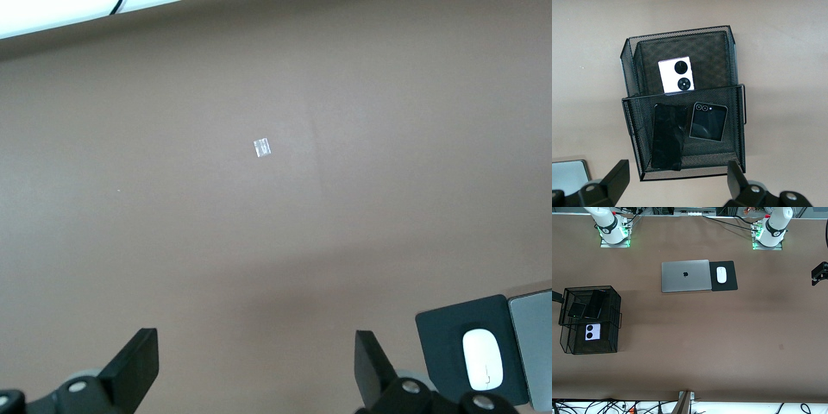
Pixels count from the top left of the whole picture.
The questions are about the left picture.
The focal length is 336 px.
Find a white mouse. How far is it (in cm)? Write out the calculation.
Location: (484, 359)
Edges: (464, 361), (500, 356)
Apparent size = √((500 − 464)² + (361 − 356)²) = 36 px
True size ≈ 6.1 cm
Depth = focal length × true size / apparent size = 336 × 6.1 / 36 = 56.9 cm
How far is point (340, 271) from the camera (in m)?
0.61
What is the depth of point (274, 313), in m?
0.62
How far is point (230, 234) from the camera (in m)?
0.61
